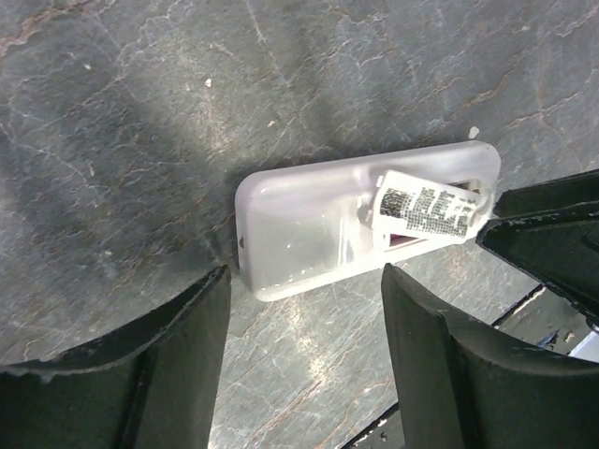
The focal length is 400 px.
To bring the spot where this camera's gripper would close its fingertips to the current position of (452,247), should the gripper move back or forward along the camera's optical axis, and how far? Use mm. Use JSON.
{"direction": "forward", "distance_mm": 76}

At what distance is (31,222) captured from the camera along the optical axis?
0.388 feet

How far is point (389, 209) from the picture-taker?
156 mm

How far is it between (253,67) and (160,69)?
3.0cm

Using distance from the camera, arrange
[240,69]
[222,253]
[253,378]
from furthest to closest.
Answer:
[253,378], [222,253], [240,69]

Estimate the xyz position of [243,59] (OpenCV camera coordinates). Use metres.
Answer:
(-0.018, -0.054, 0.132)

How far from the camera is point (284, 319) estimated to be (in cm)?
18.1

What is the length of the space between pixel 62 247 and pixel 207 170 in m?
0.050

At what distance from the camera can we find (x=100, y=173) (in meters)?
0.123

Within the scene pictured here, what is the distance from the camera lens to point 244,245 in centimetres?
14.2

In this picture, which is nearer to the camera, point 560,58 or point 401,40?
point 401,40

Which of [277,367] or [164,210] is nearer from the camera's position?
[164,210]

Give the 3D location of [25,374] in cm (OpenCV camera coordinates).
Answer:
(-2.8, 1.6, 4.2)

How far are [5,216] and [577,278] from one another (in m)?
0.189

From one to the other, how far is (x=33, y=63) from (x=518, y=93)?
212 mm

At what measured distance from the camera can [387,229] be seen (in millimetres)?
159

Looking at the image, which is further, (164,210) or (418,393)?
(164,210)

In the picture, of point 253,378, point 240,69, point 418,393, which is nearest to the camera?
point 418,393

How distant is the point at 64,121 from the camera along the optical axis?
11.3 cm

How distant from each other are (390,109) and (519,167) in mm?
111

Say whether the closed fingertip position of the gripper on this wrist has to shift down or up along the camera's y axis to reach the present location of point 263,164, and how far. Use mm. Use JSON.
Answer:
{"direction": "up", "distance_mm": 42}

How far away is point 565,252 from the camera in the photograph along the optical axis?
0.471ft

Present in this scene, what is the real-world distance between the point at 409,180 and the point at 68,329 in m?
0.132

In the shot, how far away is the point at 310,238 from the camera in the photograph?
14.7 centimetres

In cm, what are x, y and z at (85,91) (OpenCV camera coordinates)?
(-6.0, -3.7, 11.3)

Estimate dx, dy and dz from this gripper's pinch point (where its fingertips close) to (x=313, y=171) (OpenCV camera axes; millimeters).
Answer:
(2, -39, -4)

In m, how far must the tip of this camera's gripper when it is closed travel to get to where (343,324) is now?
0.064
